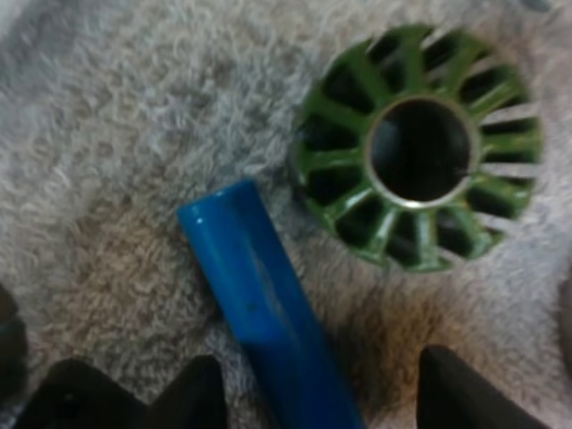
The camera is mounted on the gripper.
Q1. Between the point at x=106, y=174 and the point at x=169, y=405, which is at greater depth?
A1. the point at x=106, y=174

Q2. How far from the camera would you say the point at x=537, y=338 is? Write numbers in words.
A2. thirteen centimetres

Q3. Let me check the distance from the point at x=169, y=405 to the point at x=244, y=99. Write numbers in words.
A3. six centimetres

